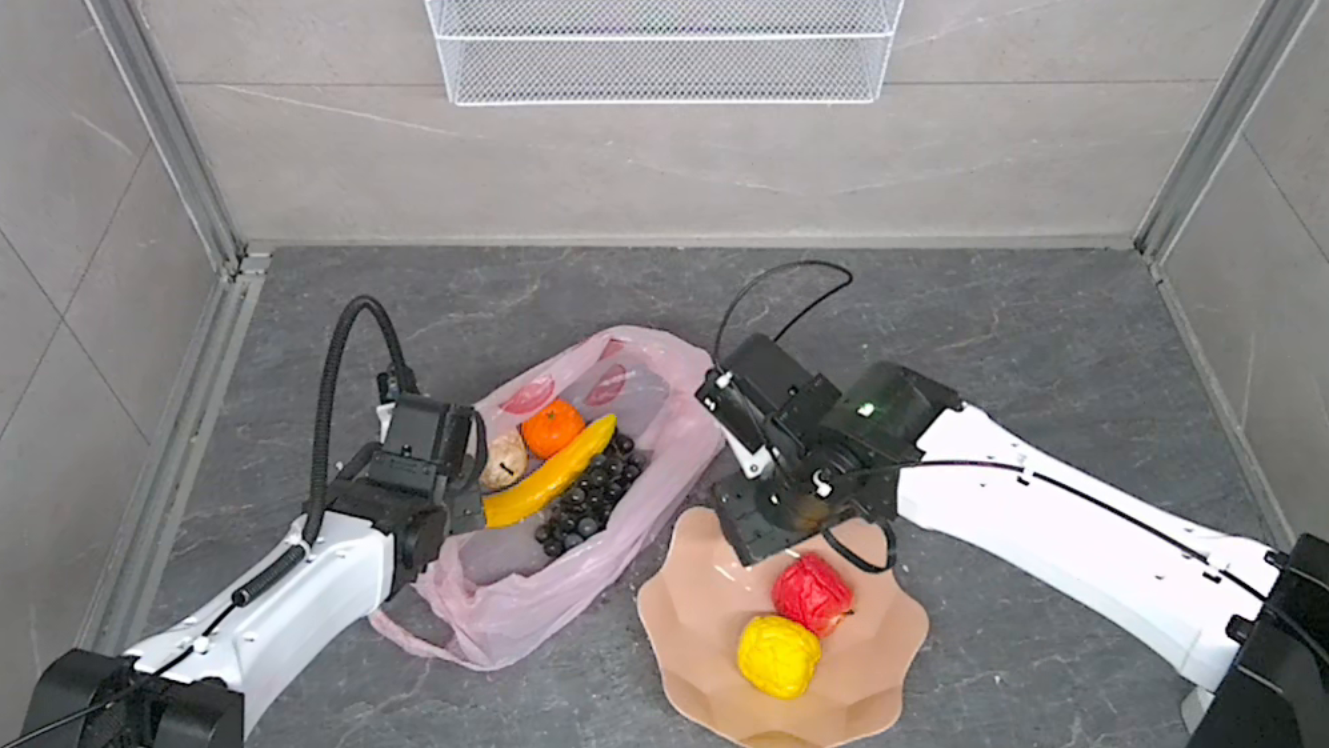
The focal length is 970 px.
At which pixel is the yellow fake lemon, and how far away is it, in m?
(773, 650), 0.838 m
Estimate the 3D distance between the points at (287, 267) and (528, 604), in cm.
59.2
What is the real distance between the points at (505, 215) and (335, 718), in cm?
63.3
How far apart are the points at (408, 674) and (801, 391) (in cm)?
49.4
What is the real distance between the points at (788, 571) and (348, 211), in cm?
72.0
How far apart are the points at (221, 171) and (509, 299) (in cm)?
38.7
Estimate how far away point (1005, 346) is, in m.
1.137
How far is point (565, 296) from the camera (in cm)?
118.5
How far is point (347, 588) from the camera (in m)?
0.585
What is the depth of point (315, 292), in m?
1.190
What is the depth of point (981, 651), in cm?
90.7
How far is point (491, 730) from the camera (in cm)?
85.7
